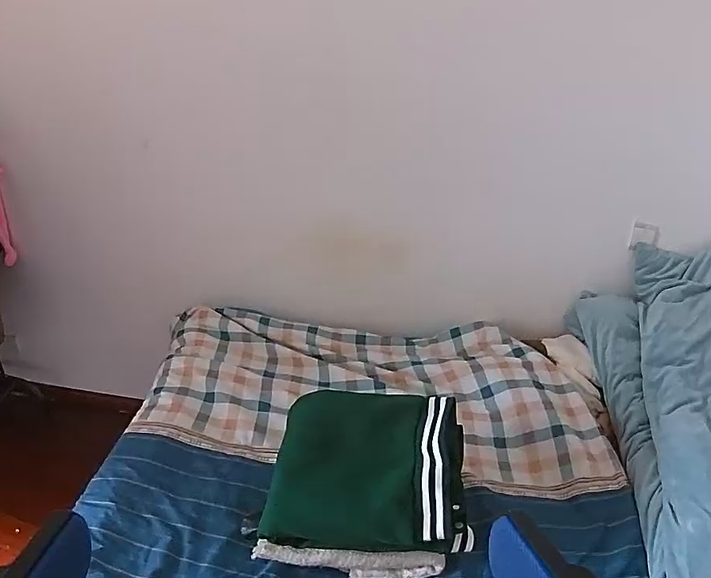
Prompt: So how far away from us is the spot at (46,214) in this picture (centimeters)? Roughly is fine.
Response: about 130 centimeters

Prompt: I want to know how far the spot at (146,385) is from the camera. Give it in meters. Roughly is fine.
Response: about 1.58 meters

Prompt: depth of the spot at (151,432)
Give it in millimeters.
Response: about 926 millimeters

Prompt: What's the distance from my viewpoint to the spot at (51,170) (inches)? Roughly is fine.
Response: about 48 inches

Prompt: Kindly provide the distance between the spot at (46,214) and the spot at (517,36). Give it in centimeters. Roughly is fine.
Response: about 142 centimeters

